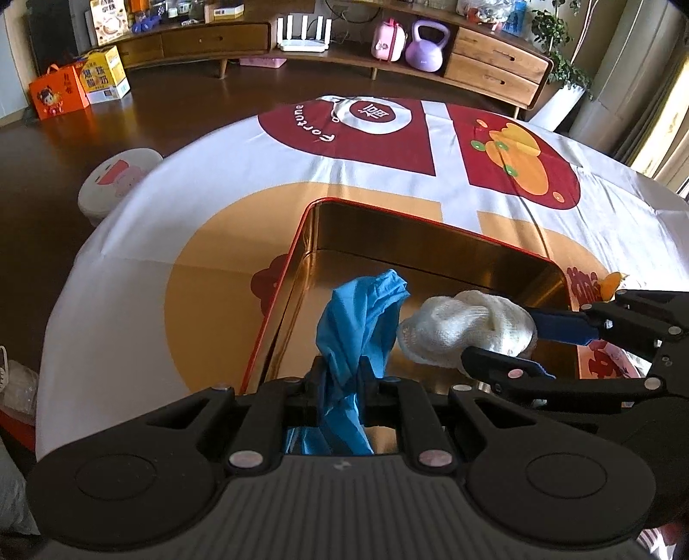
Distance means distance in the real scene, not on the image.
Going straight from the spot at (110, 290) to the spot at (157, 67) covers 79.6 in.
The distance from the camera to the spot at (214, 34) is 43.1 in.
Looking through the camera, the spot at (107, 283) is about 8.3 in away.
